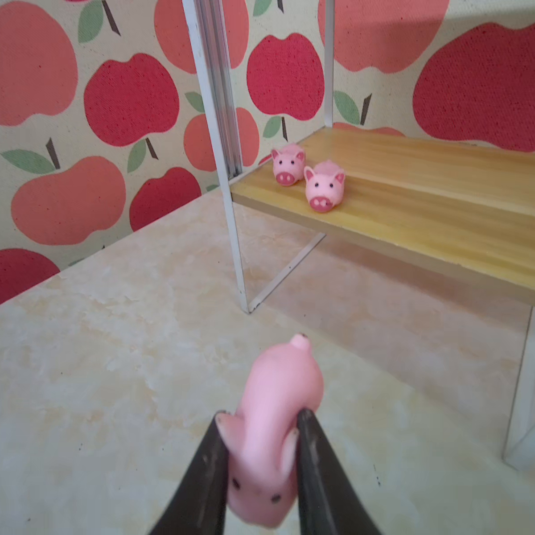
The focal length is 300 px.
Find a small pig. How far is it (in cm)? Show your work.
Pixel: (325, 179)
Endpoints: (323, 161), (327, 211)
Span in the image = √((327 - 323)² + (211 - 161)²) = 50 px
Physical span ≈ 4.3 cm
Depth = focal length × physical span / span in the image = 300 × 4.3 / 50 = 25.8 cm
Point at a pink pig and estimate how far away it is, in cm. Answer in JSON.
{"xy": [259, 433], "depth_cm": 8.2}
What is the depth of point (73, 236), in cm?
55.7
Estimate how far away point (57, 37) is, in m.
0.445
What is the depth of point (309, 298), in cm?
40.0
